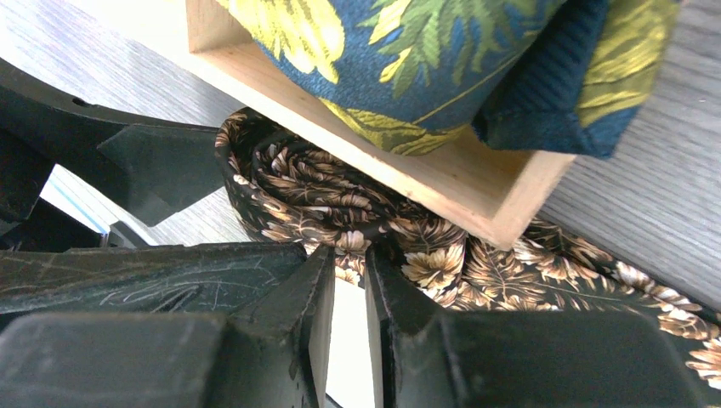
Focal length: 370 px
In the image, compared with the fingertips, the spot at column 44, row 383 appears lower.
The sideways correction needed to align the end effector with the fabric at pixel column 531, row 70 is 3.3 centimetres to the right.
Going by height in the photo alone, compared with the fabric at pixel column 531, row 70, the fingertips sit lower.
